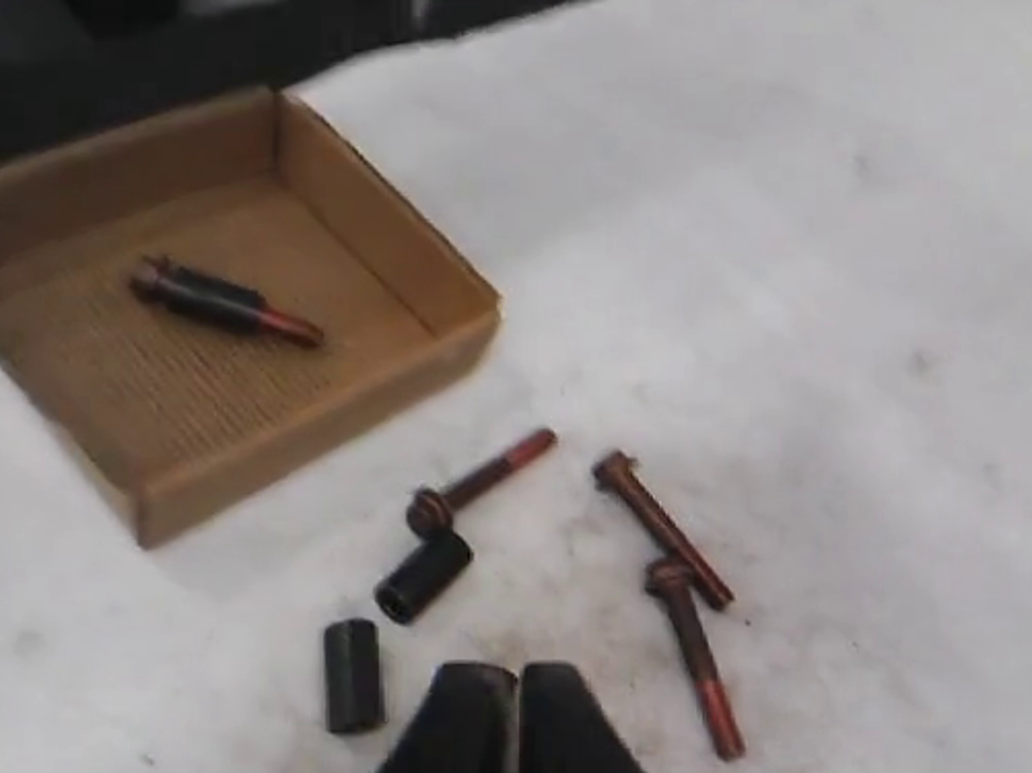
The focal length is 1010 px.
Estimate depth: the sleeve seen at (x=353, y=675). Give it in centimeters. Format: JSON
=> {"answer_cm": 32}
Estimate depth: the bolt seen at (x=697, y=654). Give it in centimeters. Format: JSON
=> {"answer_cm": 36}
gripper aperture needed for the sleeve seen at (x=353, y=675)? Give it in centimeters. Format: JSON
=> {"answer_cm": 2}
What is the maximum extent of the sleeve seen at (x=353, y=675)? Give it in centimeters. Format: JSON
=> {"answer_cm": 4}
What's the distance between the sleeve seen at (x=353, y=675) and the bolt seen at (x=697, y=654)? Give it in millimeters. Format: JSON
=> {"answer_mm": 123}
